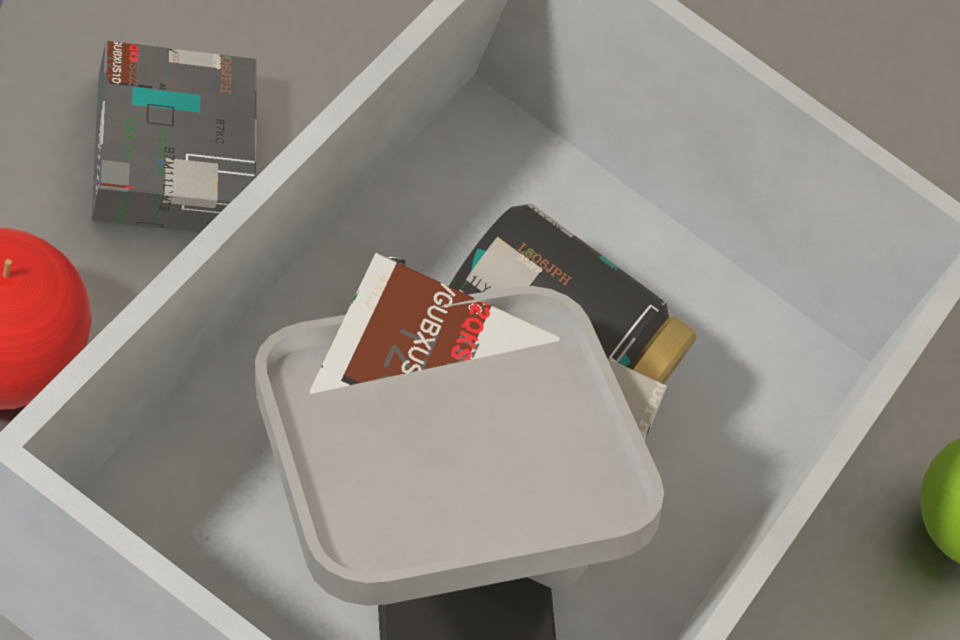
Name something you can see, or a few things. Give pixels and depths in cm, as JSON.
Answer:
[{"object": "tray", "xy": [459, 460], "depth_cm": 89.3}]

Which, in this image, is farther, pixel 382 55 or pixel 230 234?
pixel 382 55

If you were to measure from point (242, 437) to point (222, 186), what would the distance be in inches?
4.60

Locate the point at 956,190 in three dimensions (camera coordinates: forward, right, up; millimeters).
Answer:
(1184, 247, 67)

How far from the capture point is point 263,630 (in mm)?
954

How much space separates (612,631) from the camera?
0.997 metres

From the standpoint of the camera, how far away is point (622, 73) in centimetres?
107.4

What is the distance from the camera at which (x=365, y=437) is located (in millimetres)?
899

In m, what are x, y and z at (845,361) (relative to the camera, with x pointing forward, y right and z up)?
(1.105, 0.177, -0.020)

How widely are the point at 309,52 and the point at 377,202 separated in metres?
0.092

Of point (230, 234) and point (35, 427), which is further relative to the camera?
point (230, 234)

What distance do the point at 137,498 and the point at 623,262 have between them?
272 millimetres

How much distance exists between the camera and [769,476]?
1060 mm

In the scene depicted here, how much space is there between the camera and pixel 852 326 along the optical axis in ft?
3.605

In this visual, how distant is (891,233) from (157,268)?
0.334 m

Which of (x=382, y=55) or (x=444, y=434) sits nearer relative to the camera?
(x=444, y=434)

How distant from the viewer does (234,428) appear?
0.999 m

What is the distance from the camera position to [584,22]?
1.065 meters
